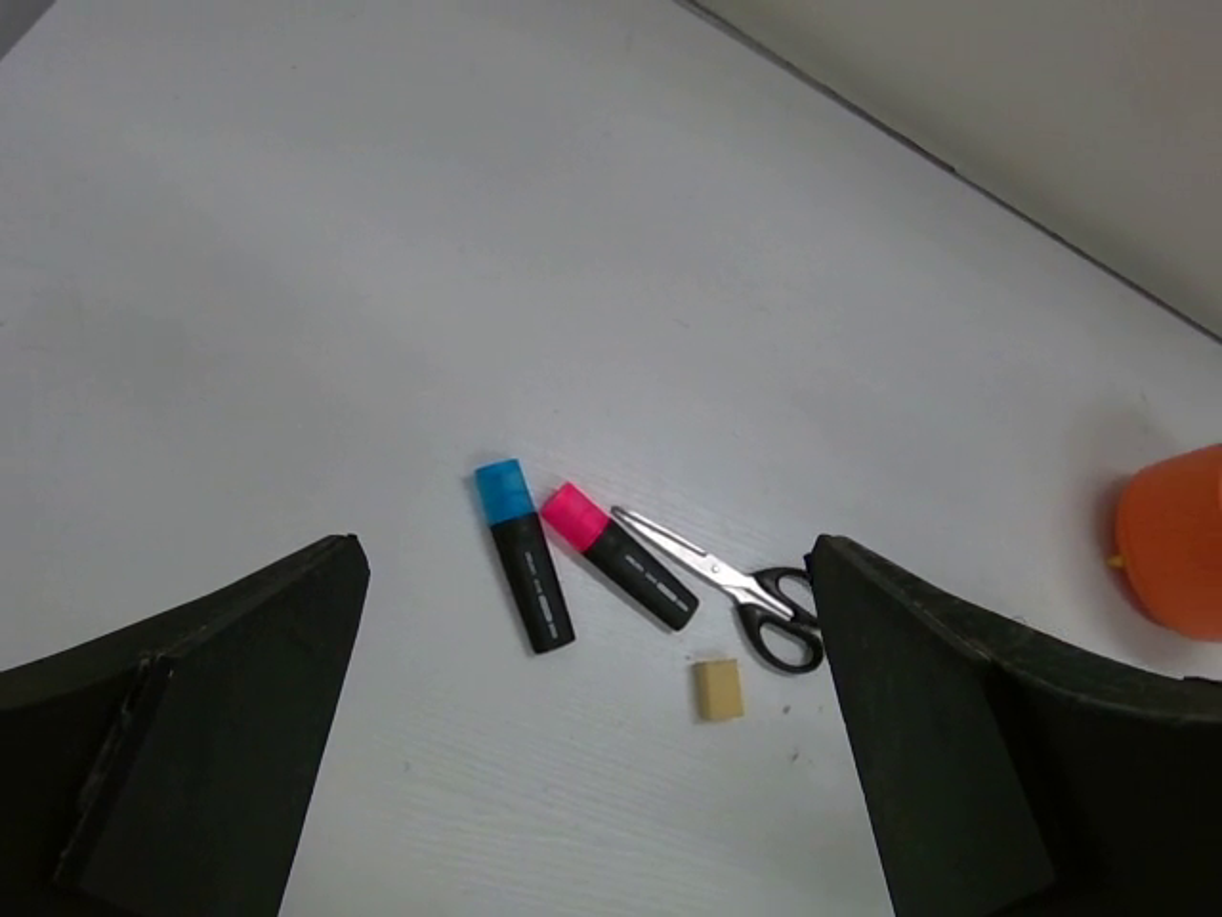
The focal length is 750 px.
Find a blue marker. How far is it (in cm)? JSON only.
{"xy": [506, 501], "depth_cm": 39.9}
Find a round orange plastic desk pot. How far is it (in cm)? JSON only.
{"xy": [1169, 514], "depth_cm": 53.3}
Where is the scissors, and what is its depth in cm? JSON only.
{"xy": [760, 606], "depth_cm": 45.0}
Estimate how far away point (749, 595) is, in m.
0.451
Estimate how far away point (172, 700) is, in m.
0.086
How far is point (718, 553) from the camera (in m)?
0.456
